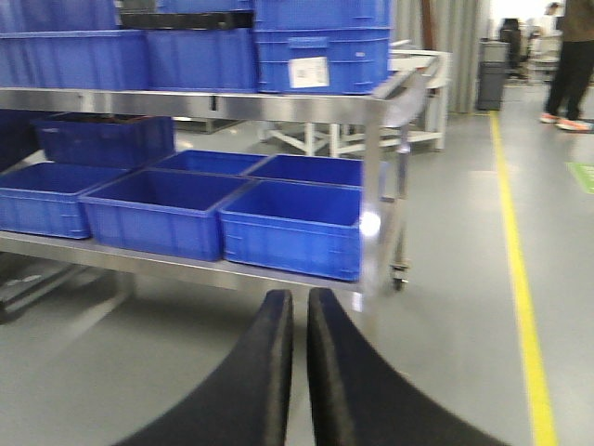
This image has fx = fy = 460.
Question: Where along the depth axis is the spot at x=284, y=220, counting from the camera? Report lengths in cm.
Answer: 125.5

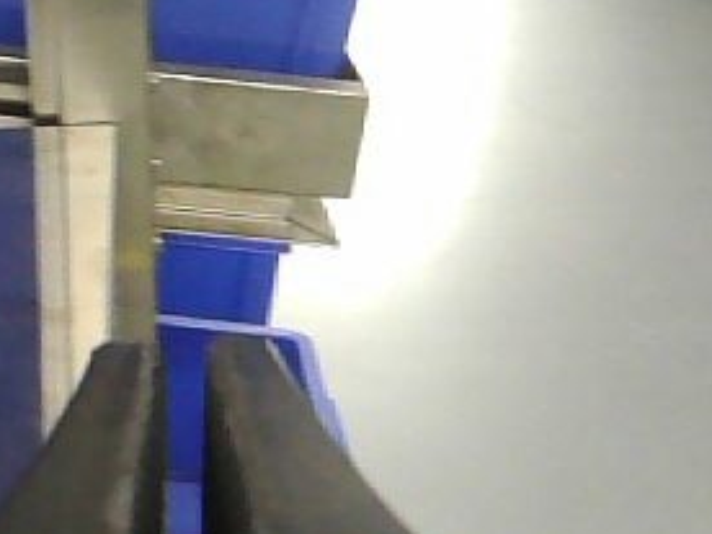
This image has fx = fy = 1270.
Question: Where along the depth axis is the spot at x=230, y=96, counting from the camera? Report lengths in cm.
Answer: 73.1

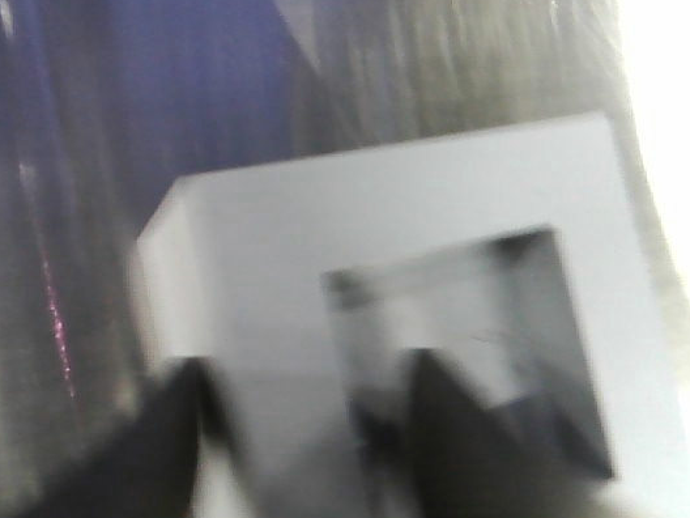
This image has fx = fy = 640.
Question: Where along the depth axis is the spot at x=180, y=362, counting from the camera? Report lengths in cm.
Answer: 11.1

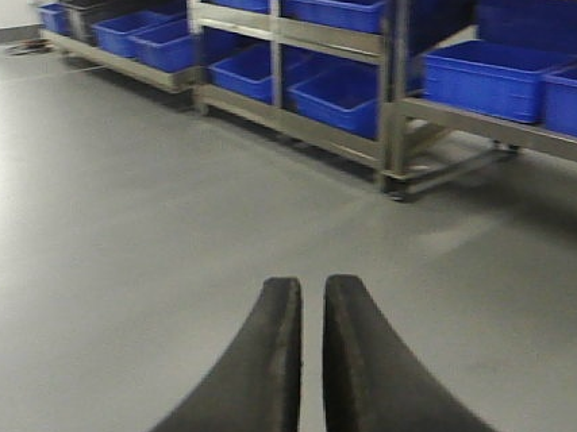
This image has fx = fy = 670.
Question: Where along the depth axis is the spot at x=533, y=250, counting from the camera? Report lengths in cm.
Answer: 210.6

